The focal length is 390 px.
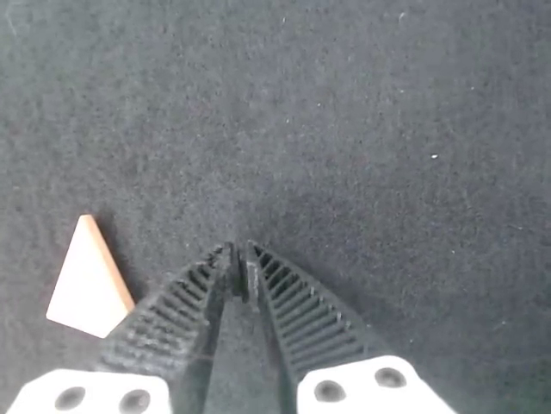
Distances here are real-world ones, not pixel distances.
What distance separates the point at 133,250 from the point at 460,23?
0.133 meters

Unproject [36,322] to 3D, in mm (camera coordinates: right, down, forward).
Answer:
(-82, 42, 137)

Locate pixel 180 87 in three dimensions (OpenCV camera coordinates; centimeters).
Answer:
(-3.0, -3.8, 13.2)

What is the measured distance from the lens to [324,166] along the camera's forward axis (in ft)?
0.431

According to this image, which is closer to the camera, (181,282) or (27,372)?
(181,282)

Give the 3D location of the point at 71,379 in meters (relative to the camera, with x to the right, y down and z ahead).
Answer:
(-0.038, 0.034, 0.074)

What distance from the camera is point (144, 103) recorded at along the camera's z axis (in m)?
0.132

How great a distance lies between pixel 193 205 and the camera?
0.437 feet

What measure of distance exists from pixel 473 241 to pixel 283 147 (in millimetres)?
71

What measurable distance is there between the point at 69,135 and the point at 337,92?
0.092 m

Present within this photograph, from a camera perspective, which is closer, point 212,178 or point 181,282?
point 181,282

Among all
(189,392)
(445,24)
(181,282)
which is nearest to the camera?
(189,392)

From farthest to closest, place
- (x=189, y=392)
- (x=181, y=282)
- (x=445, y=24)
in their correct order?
(x=445, y=24) > (x=181, y=282) > (x=189, y=392)

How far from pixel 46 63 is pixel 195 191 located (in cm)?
6.6

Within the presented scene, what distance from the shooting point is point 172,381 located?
0.076m

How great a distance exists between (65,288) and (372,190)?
10.8 centimetres

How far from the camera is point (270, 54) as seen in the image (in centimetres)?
13.1

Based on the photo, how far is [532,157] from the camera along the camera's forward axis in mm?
130

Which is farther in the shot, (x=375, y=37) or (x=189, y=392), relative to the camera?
(x=375, y=37)

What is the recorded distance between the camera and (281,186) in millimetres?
132

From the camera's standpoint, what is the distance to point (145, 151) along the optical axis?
0.436 ft

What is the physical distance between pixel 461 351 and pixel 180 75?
132mm

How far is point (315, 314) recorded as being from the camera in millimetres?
95
